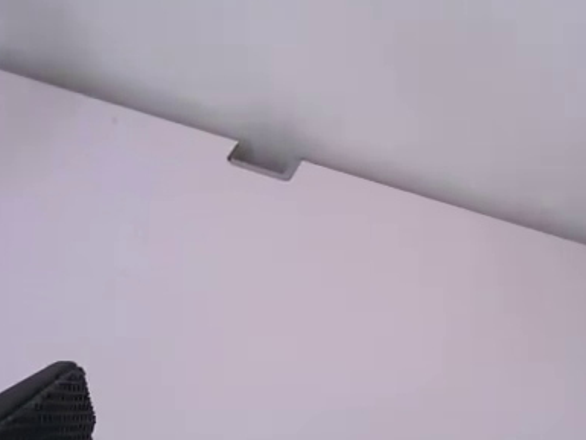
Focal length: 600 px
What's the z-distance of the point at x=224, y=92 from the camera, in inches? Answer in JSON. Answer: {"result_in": 23}
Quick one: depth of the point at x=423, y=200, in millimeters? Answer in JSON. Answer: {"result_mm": 542}
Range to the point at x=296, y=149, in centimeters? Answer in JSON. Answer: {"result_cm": 60}
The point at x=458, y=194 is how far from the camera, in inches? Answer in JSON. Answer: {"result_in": 22}
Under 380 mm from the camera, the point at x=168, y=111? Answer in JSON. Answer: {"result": false}
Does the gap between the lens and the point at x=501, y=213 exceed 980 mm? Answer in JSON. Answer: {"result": false}
